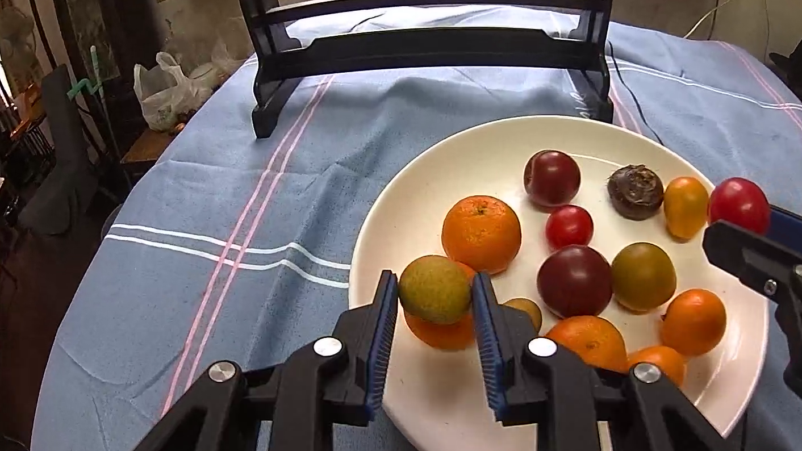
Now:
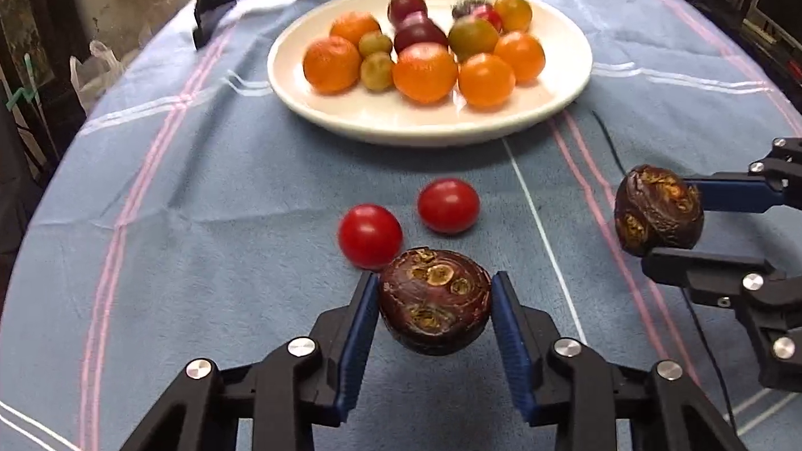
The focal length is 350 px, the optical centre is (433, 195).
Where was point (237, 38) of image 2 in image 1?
[310, 146]
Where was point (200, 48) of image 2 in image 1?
[261, 141]
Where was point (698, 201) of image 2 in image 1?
moved
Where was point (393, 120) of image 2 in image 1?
hidden
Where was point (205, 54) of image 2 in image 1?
[267, 162]
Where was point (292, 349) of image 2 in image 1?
on the gripper
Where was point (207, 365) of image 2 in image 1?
on the gripper
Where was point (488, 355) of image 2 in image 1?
out of view
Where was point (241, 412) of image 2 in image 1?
on the gripper
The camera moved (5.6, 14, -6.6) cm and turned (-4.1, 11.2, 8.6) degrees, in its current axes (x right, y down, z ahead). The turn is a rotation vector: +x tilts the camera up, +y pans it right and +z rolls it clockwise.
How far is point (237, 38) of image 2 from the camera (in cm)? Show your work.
Same point in image 1: (310, 146)
Lens distortion: too large to triangulate
Depth by eye ≈ 33.1 cm
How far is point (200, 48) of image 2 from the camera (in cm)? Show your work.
Same point in image 1: (261, 141)
Lens distortion: too large to triangulate
Depth by eye ≈ 33.5 cm
